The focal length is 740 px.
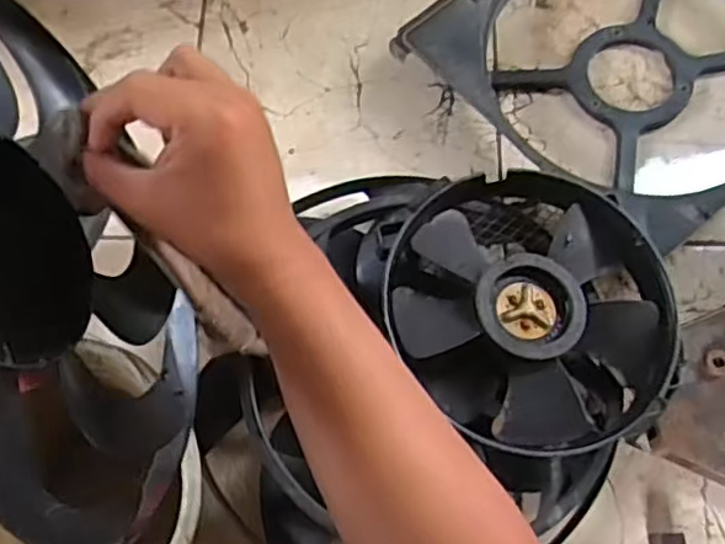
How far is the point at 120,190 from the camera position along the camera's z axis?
15.37 inches

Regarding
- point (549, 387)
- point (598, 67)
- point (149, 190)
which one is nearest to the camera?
point (149, 190)

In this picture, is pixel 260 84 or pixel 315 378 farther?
pixel 260 84

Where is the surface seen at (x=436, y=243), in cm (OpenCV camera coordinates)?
(7.5, -2.8, 75.5)

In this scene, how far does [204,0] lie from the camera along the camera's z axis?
1019 mm

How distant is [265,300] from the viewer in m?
0.396

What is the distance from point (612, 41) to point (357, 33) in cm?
33.0

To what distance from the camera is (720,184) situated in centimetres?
86.7

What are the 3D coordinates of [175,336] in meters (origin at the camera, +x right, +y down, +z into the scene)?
(-0.143, 0.050, 0.561)

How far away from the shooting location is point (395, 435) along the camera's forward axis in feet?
1.326

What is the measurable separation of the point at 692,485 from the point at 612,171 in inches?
15.00

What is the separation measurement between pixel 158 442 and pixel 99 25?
0.704 meters

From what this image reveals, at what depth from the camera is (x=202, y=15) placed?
1009 mm

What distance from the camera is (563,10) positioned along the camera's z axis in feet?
3.280

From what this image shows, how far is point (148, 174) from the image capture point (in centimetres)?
38.7

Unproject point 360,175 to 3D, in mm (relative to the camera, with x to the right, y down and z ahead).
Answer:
(-3, -117, 909)

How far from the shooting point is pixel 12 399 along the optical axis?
1.275 feet

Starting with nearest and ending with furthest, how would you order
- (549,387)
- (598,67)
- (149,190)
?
(149,190) < (549,387) < (598,67)

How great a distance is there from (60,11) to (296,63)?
0.328m

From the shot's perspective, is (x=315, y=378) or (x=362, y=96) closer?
(x=315, y=378)

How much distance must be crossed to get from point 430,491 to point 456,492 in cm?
1.5

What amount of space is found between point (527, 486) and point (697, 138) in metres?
0.517

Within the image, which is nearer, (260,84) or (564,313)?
(564,313)
